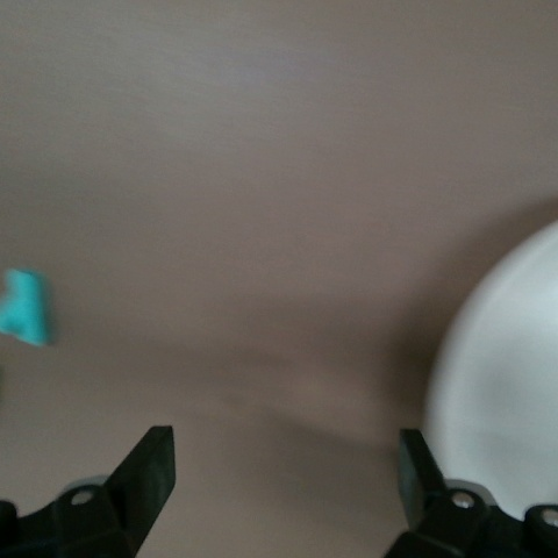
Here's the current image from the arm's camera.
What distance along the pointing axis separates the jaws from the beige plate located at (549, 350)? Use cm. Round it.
5

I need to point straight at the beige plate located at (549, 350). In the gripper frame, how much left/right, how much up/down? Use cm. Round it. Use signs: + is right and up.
[12, 2]

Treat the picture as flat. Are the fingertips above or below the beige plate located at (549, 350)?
below

